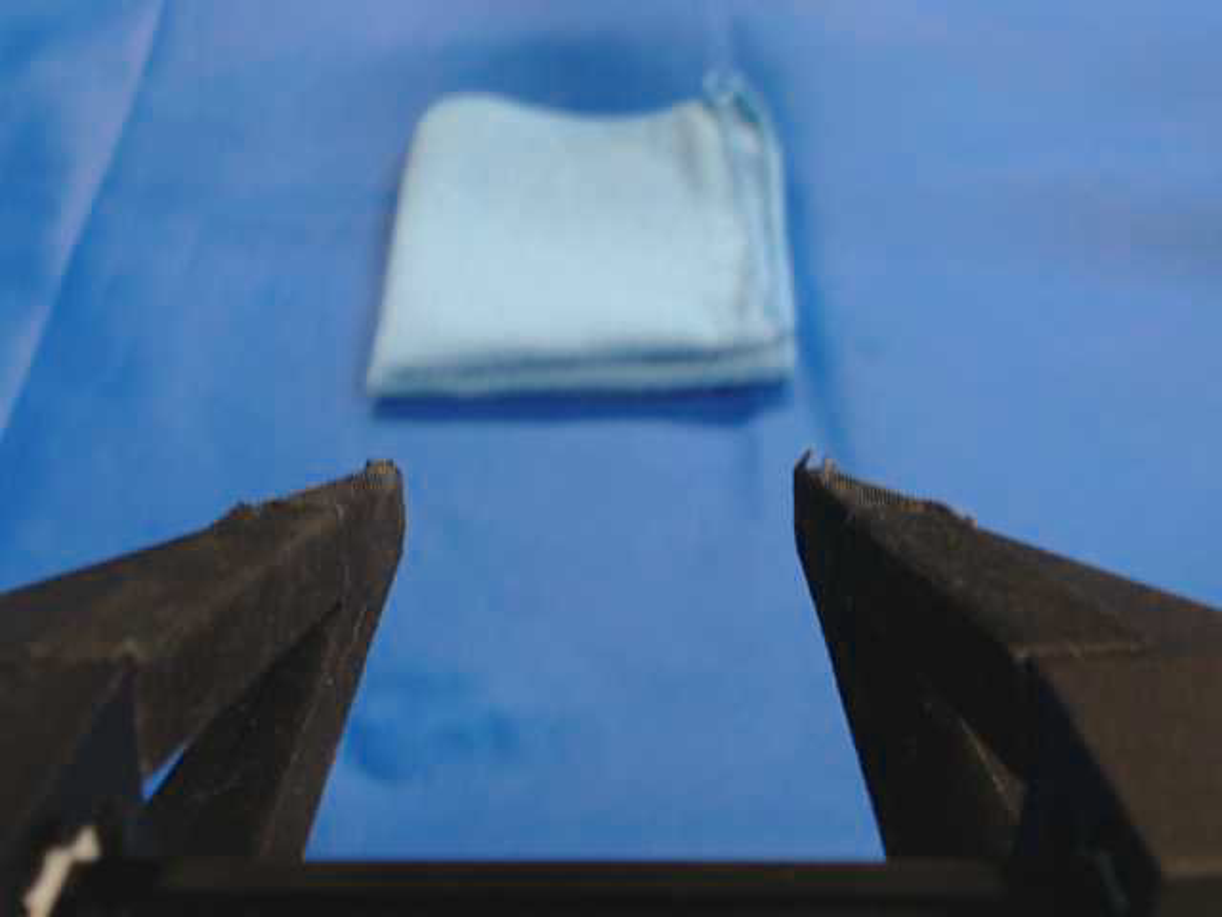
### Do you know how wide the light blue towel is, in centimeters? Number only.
14.7

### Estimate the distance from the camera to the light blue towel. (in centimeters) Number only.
44.3

